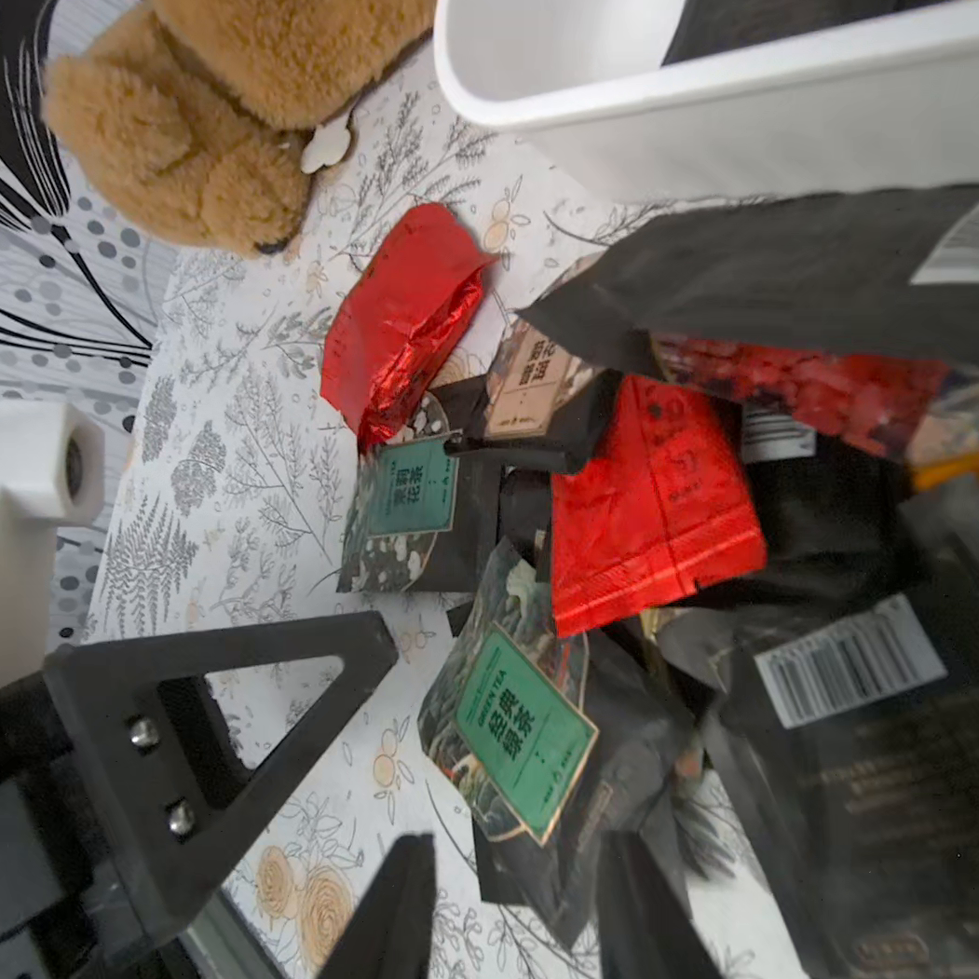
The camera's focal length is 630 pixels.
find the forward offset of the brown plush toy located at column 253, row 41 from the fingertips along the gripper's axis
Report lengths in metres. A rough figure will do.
0.28 metres
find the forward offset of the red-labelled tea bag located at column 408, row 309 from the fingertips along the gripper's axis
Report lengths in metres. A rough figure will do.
0.18 metres
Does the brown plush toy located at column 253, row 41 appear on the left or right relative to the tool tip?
left
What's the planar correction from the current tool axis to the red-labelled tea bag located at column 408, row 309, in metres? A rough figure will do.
left by 0.04 metres, up by 0.04 metres
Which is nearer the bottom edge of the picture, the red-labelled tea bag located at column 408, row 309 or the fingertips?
the fingertips
